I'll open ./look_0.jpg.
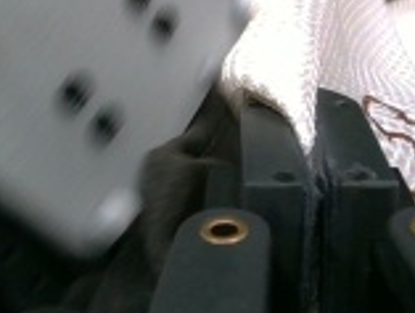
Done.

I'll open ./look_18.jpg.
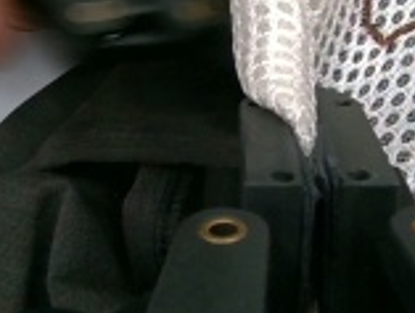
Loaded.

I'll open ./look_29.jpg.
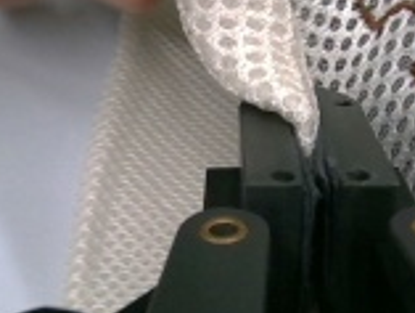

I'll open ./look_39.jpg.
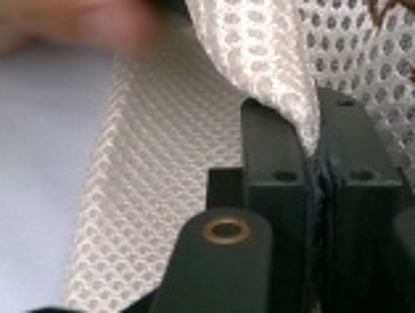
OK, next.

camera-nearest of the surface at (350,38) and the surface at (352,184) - the surface at (352,184)
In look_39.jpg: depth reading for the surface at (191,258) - 6.5 cm
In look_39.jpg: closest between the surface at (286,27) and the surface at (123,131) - the surface at (286,27)
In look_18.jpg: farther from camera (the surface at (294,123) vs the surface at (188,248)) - the surface at (294,123)
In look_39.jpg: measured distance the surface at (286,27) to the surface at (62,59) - 15.5 cm
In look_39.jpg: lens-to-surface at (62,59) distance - 23.2 cm
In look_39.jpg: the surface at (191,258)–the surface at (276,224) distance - 1.8 cm
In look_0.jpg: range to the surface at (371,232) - 9.6 cm
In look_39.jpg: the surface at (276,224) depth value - 7.9 cm
